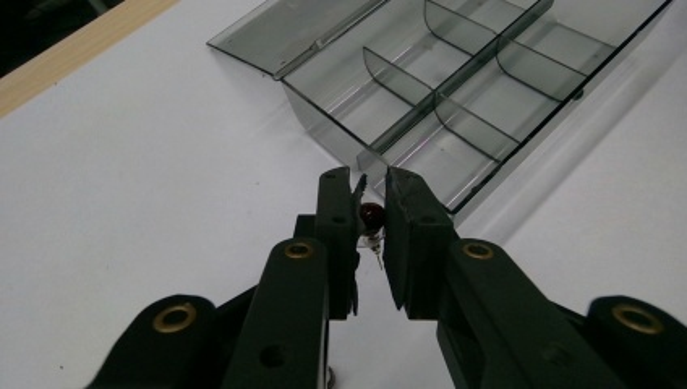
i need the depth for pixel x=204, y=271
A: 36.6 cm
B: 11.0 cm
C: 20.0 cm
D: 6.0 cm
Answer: C
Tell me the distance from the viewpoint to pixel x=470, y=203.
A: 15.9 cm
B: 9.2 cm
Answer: A
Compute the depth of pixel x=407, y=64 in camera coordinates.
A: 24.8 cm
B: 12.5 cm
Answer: A
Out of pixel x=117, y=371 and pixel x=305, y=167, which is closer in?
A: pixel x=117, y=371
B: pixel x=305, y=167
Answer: A
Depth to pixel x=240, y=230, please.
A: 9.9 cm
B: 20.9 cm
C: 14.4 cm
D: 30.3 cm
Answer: B
